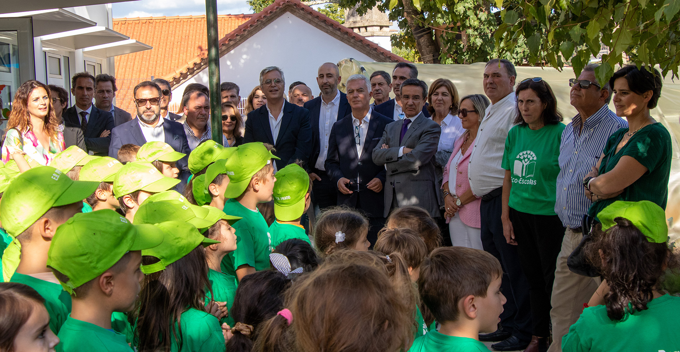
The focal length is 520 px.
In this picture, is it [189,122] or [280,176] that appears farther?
[189,122]

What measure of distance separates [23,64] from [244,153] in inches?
226

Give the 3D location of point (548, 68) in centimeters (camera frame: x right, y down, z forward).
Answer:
(384, -197, 959)

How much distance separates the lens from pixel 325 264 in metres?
1.76

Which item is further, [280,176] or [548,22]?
[280,176]

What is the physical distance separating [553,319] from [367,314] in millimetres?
2616

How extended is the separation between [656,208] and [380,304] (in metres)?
1.45

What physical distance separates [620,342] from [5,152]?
15.4ft

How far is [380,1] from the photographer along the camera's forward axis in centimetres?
1477

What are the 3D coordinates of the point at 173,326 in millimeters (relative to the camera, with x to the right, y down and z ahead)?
(-671, 606, 2098)

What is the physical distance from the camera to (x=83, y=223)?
5.90ft

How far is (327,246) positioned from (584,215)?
1683mm

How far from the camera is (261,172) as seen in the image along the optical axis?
338cm

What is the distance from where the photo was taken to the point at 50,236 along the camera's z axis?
2.27 m

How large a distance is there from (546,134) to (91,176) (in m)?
3.17

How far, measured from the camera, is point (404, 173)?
4883 mm

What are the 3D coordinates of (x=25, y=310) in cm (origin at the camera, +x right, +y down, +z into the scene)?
(-94, 40, 156)

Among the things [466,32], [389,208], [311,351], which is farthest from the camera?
[466,32]

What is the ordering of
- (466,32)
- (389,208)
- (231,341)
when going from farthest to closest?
1. (466,32)
2. (389,208)
3. (231,341)

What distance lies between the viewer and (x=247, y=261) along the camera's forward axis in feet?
9.66

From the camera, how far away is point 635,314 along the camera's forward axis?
2.10m

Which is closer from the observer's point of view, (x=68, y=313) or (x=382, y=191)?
(x=68, y=313)

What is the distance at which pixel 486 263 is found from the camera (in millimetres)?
2131
